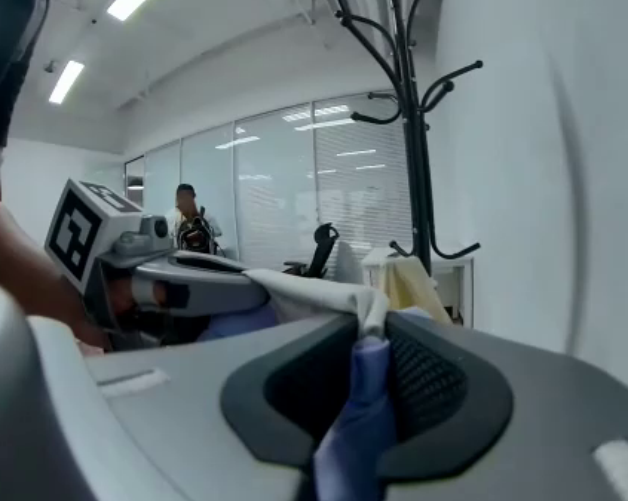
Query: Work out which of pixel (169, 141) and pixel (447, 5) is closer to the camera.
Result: Pixel (447, 5) is nearer the lens.
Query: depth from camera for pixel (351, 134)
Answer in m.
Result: Looks like 2.04 m.
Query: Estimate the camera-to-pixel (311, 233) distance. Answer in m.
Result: Somewhere near 2.46 m.
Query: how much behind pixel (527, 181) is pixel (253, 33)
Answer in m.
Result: 1.64 m farther.
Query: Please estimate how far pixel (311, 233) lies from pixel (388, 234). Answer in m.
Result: Estimated: 0.83 m.
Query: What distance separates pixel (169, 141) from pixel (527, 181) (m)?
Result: Just about 4.23 m.
